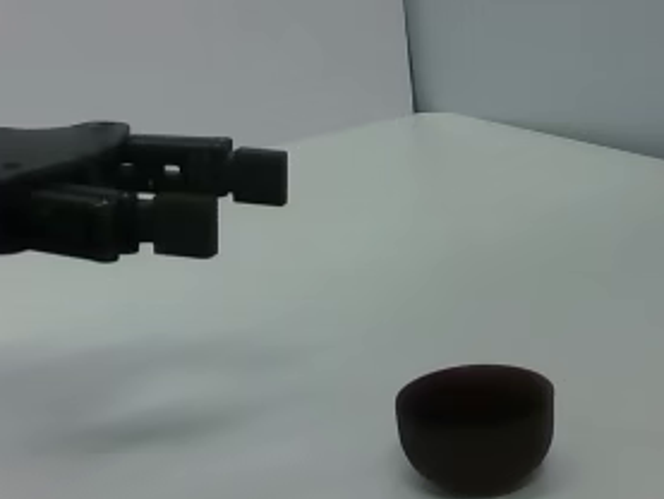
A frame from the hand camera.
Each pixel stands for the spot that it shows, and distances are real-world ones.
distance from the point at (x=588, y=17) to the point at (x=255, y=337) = 0.347 m
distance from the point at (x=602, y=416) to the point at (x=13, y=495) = 0.206 m
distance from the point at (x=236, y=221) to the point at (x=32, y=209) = 0.338 m
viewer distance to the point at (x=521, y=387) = 0.470 m
